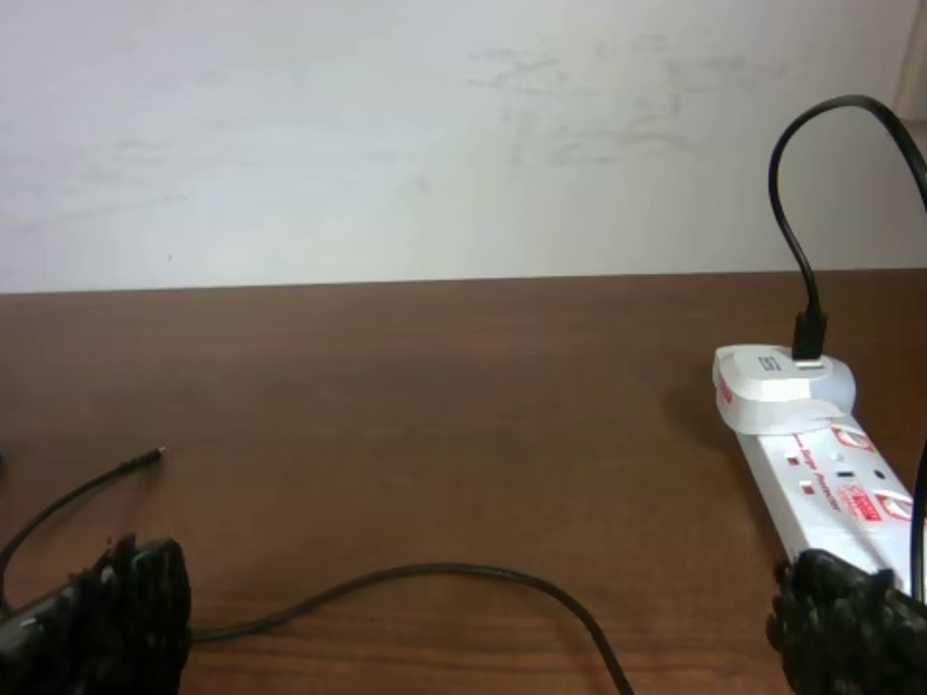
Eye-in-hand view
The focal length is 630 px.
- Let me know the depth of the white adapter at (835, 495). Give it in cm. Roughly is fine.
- 31 cm
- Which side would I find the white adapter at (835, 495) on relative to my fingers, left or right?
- right
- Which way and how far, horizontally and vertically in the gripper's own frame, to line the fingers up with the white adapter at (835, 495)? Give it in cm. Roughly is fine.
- 17 cm right / 12 cm down
